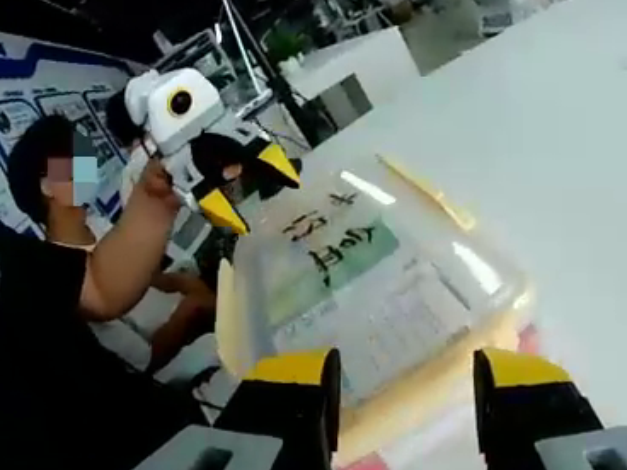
the surface at (145,312) camera distance = 33in
the surface at (227,297) camera depth = 11in
the surface at (120,77) behind the surface at (94,143) (depth) = 53in
